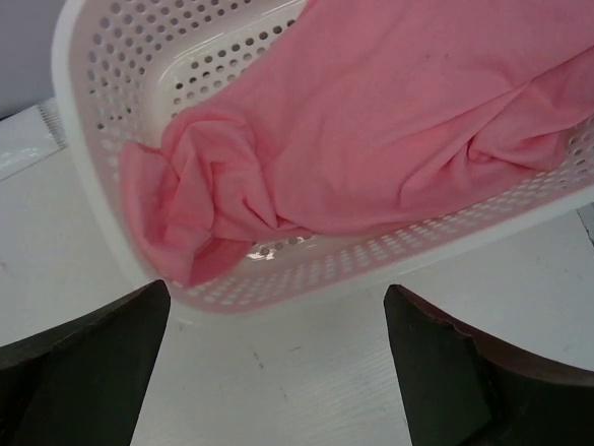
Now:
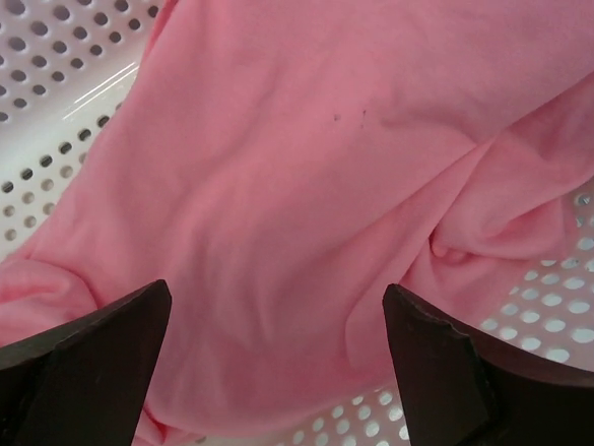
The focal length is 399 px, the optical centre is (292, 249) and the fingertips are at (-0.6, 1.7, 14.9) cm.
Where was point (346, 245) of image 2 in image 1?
[413, 137]
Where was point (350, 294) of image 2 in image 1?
[409, 169]
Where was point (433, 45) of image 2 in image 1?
[500, 17]
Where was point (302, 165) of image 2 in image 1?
[399, 81]
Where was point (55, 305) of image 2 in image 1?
[241, 128]
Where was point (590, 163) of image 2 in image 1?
[581, 112]
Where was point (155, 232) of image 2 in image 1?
[298, 103]
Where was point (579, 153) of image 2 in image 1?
[575, 105]
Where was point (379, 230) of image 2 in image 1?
[437, 131]
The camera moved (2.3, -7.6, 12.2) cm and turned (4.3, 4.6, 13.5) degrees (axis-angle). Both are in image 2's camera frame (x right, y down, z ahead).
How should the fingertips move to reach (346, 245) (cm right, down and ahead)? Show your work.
Same point in image 1: (413, 137)
Lens distortion: small
Corrected for the turn = (413, 137) rotated by (-4.3, -4.6, -13.5) degrees = (352, 150)
Shift in y = 150 − 245 = -95 px
Pixels from centre = 150 − 249 = -99 px
Depth = (focal length × move down − pixels from centre × move ahead) ÷ shift = (399 × (-7.6) − (-99) × 12.2) ÷ (-95) = (-3032.4 − (-1207.8)) ÷ (-95) = -1824.6 ÷ (-95) = 19.2 cm
Right of the camera = (x − centre x) × depth ÷ focal length = (346 − 292) × 19.2 ÷ 399 = 2.6 cm
Down from the camera = (y − centre y) × depth ÷ focal length = (245 − 249) × 19.2 ÷ 399 = -0.2 cm
From the fingertips = (right, down, depth) − fingertips = (2.6, -0.2, 19.2) − (-0.6, 1.7, 14.9) = (3.2, -1.9, 4.3) cm
Between the fingers? no
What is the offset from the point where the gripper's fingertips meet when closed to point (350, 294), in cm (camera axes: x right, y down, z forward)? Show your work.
Same point in image 1: (409, 169)
Lens distortion: small
Corrected for the turn = (409, 169) rotated by (-4.3, -4.6, -13.5) degrees = (356, 180)
Shift in y = 180 − 294 = -114 px
Pixels from centre = 180 − 249 = -69 px
Depth = (focal length × move down − pixels from centre × move ahead) ÷ shift = (399 × (-7.6) − (-69) × 12.2) ÷ (-114) = (-3032.4 − (-841.8)) ÷ (-114) = -2190.6 ÷ (-114) = 19.2 cm
Right of the camera = (x − centre x) × depth ÷ focal length = (350 − 292) × 19.2 ÷ 399 = 2.8 cm
Down from the camera = (y − centre y) × depth ÷ focal length = (294 − 249) × 19.2 ÷ 399 = 2.2 cm
From the fingertips = (right, down, depth) − fingertips = (2.8, 2.2, 19.2) − (-0.6, 1.7, 14.9) = (3.4, 0.5, 4.3) cm
Between the fingers? no
